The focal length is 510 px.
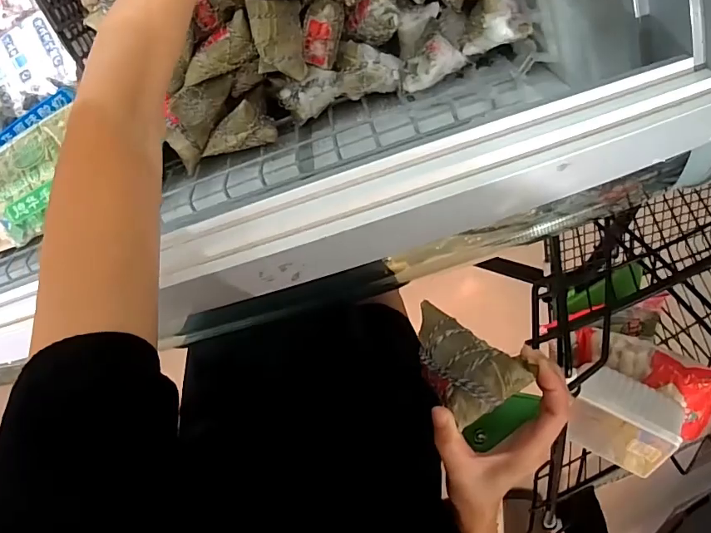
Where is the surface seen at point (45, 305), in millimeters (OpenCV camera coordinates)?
(-140, 20, 204)

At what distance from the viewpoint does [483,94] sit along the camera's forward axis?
53.6 centimetres

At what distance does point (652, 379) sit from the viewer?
568 mm

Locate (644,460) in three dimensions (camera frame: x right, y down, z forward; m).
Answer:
(0.418, 0.274, 0.600)

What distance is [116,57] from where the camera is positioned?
0.810 ft

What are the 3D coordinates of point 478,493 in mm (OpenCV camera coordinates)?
(97, 168, 348)

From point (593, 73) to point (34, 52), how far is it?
625mm

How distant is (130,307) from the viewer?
0.22 metres

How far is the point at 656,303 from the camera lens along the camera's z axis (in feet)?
1.99

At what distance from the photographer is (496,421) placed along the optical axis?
40.3 centimetres

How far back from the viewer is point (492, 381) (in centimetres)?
33.8

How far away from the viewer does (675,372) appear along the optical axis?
54.4 centimetres

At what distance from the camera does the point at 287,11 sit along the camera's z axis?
0.52 m

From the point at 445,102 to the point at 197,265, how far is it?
1.123 feet
